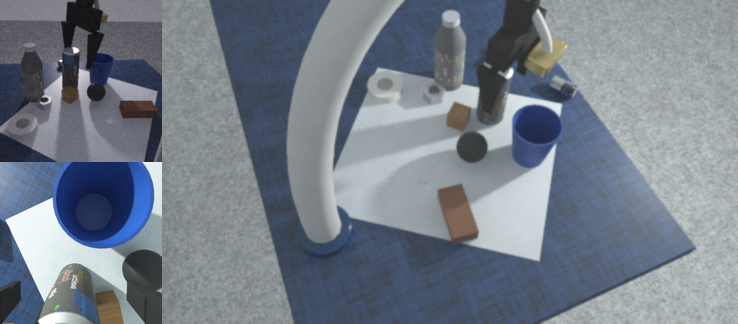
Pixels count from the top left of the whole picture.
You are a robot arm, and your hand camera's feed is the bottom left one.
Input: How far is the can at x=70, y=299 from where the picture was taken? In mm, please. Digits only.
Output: 101
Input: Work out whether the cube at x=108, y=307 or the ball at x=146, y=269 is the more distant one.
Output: cube
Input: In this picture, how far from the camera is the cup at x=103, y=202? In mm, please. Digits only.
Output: 201
